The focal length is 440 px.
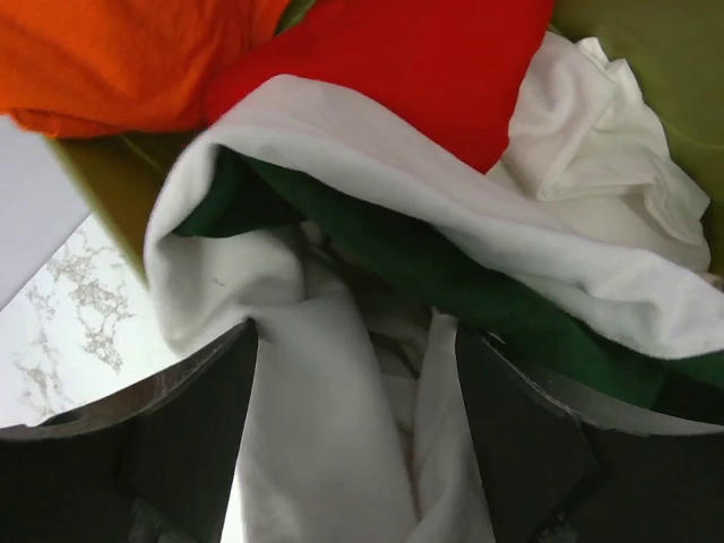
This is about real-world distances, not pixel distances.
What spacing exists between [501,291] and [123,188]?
19.4cm

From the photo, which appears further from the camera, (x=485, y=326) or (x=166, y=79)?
(x=166, y=79)

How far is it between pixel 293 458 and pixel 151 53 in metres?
0.22

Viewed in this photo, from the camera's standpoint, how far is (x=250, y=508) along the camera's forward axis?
139 mm

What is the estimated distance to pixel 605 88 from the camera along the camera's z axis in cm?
24.6

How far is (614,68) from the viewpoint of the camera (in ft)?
0.81

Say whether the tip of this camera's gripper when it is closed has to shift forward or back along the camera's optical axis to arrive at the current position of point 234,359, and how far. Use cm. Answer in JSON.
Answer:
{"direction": "back", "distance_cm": 2.4}

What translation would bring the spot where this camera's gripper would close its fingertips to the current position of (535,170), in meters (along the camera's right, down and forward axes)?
(0.099, -0.077, 0.094)

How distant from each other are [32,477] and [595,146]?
0.28m

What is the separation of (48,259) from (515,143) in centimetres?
44.4

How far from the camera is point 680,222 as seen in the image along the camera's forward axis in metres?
0.26

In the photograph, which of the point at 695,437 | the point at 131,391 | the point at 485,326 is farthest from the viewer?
the point at 485,326

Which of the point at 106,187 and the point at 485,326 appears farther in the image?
the point at 106,187

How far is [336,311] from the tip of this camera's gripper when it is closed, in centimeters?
1.3

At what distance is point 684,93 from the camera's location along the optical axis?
0.23 meters

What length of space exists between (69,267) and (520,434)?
0.46 m

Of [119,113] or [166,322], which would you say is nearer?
[166,322]

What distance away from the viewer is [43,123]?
0.21 meters

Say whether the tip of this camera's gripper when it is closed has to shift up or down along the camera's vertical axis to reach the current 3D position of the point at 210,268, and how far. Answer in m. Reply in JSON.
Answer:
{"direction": "up", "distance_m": 0.022}

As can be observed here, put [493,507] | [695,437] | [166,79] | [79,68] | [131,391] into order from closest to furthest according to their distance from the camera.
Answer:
[695,437], [131,391], [493,507], [79,68], [166,79]

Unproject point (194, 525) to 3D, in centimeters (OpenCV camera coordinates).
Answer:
(-3.6, 5.5, 9.5)

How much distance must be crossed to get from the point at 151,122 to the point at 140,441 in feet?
0.74

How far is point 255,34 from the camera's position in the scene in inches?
11.28

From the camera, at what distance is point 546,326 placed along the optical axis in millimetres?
133

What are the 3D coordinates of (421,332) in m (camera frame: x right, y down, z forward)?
(0.025, 0.024, 0.178)

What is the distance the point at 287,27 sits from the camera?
0.965 ft

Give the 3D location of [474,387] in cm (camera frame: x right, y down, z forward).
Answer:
(3.3, 3.3, 12.8)
